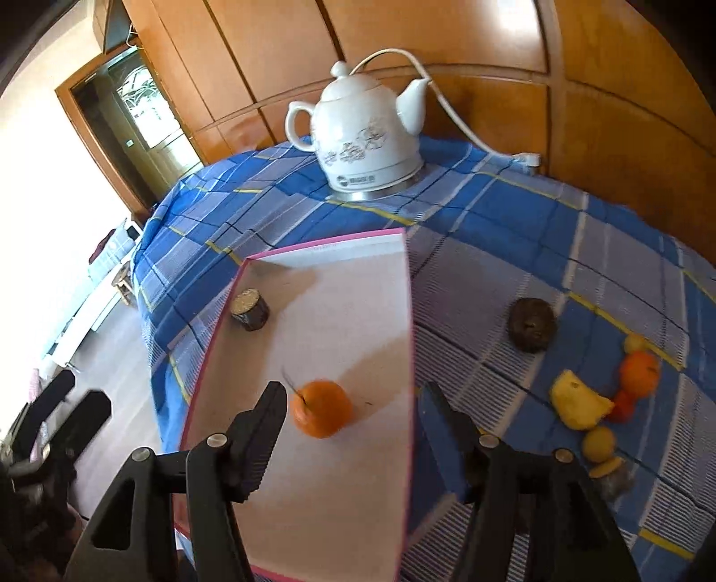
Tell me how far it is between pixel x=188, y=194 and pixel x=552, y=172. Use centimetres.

93.0 centimetres

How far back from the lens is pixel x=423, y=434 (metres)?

0.174 metres

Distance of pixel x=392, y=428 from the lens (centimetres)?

18.0 centimetres

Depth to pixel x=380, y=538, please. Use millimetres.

134 millimetres

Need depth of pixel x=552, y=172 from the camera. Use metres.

0.306 metres

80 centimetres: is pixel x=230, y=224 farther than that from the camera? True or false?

false

